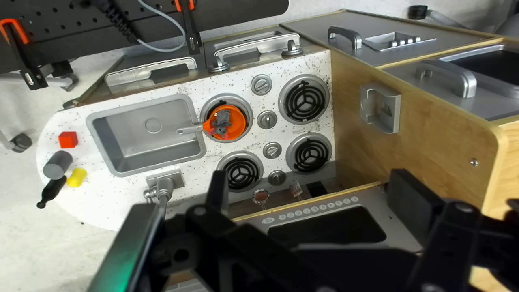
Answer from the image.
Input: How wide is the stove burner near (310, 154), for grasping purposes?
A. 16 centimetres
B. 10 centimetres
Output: B. 10 centimetres
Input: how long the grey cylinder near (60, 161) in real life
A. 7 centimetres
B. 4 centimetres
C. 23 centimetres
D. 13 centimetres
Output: A. 7 centimetres
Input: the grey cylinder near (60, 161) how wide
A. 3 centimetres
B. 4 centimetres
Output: B. 4 centimetres
